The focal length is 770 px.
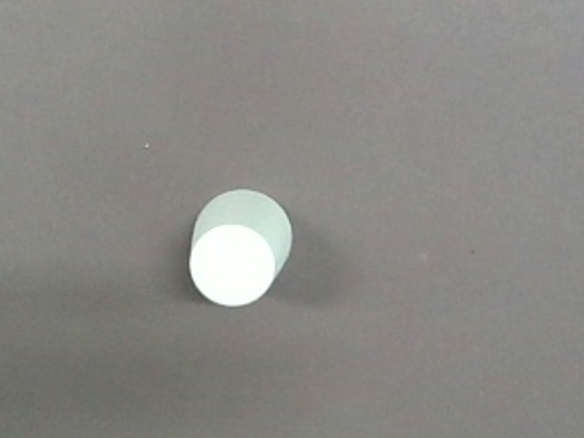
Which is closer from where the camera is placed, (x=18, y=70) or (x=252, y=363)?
(x=18, y=70)

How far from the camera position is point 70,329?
0.616 m

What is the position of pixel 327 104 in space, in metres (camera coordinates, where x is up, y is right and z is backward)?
(0.086, 0.027, -0.576)

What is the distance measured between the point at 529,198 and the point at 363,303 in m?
0.150

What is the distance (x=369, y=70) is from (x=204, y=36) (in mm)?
125

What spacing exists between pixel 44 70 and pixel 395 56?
0.859 feet

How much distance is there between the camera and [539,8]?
0.560 metres

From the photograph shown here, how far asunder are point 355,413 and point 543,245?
0.653ft

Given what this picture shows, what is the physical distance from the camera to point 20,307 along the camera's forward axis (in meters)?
0.613

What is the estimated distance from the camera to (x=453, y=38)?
1.854 feet

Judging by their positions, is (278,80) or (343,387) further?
(343,387)

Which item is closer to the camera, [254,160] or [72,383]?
[254,160]

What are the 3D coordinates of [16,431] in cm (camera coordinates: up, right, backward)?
(-17.5, -22.7, -63.5)

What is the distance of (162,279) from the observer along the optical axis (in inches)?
23.86

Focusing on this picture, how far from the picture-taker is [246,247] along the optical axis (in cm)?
50.0

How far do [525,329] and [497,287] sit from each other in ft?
0.136

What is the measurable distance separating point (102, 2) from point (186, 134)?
11.4cm

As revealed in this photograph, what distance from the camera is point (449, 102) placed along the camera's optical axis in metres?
0.574

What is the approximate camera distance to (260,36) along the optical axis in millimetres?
567

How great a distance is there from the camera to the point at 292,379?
0.621 meters

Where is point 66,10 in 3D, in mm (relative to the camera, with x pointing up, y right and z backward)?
(154, -166, -566)
